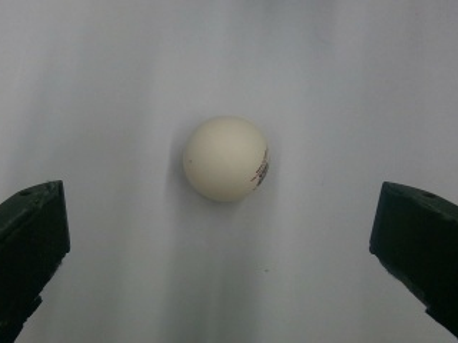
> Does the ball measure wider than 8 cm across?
No
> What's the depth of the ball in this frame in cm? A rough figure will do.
13 cm
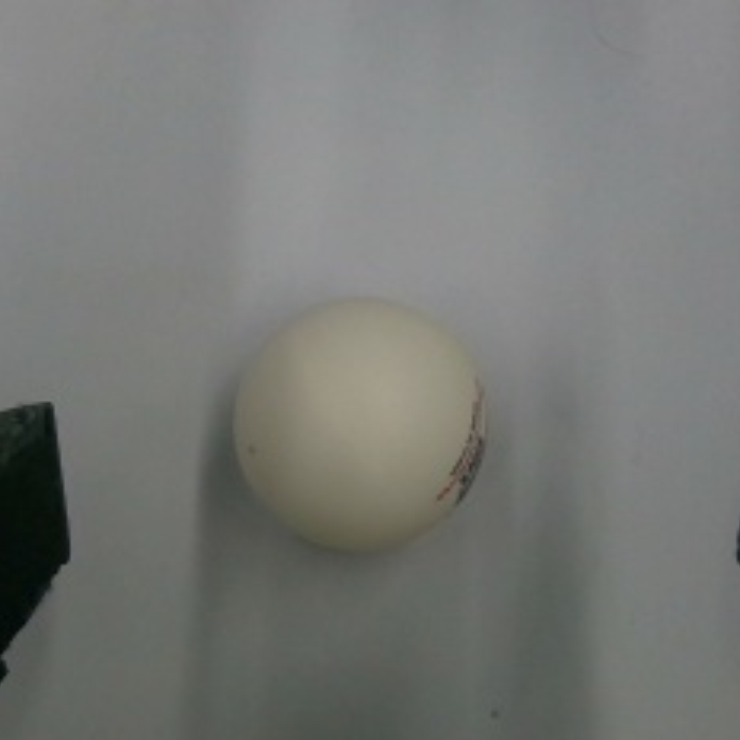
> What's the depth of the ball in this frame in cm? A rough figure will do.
10 cm
